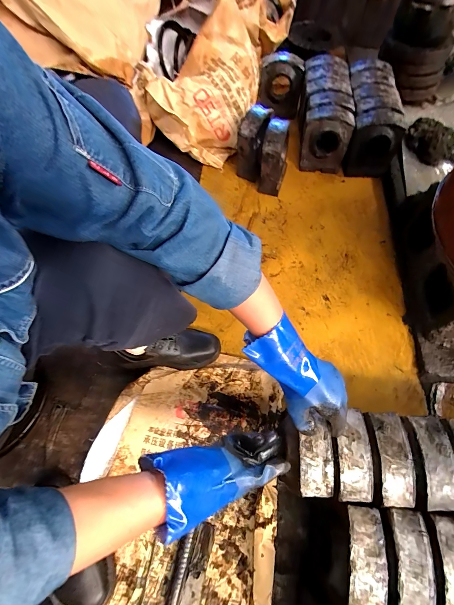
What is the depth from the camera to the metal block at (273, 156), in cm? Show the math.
Opposite edges: (277, 117), (269, 195)
Actual size parallel to the image plane: about 25.9 cm
Size in pixels = sqrt((277 - 269)^2 + (195 - 117)^2) = 78 px
Focal length: about 270 px
Depth = focal length * actual size / size in pixels = 270 * 25.9 / 78 = 89.7 cm
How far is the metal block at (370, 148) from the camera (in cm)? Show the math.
Opposite edges: (344, 175), (404, 128)
Actual size parallel to the image plane: about 25.7 cm
Size in pixels = sqrt((404 - 344)^2 + (175 - 128)^2) = 76 px
Depth = focal length * actual size / size in pixels = 270 * 25.7 / 76 = 91.3 cm
